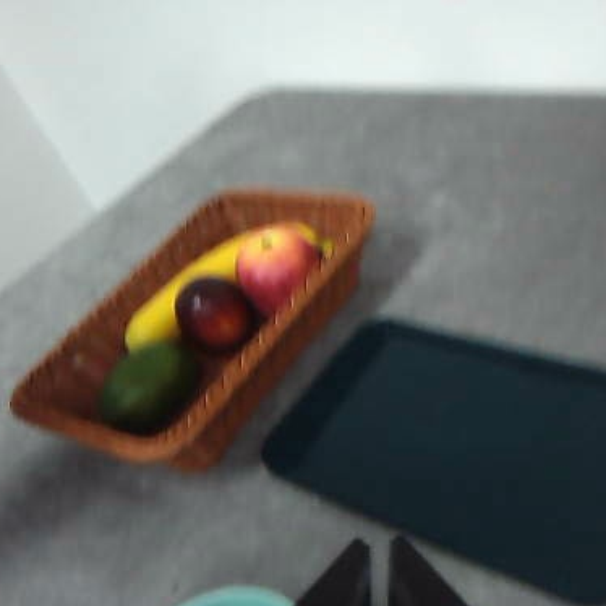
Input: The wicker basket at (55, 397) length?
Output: 28.8 cm.
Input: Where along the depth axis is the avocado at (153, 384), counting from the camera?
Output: 54.9 cm.
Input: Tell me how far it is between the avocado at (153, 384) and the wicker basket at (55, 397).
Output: 9.9 cm.
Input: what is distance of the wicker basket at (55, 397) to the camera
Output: 58.9 cm.
